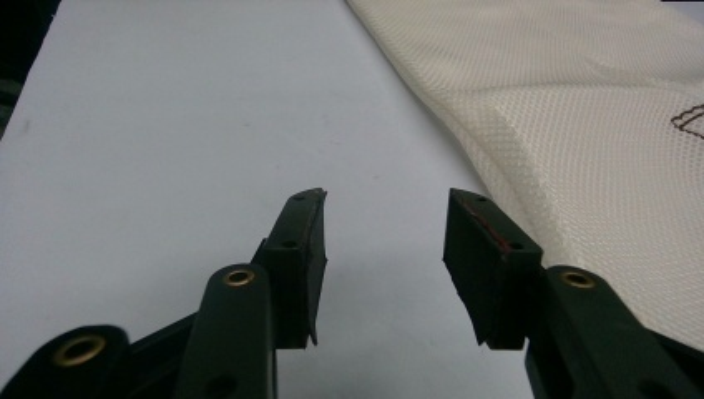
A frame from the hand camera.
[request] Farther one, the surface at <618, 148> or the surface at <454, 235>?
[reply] The more distant is the surface at <618, 148>.
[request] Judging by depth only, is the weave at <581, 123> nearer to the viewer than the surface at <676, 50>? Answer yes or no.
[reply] yes
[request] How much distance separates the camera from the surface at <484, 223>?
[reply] The depth is 8.3 cm.
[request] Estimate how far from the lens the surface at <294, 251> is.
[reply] The camera is 7.3 cm from the surface at <294, 251>.
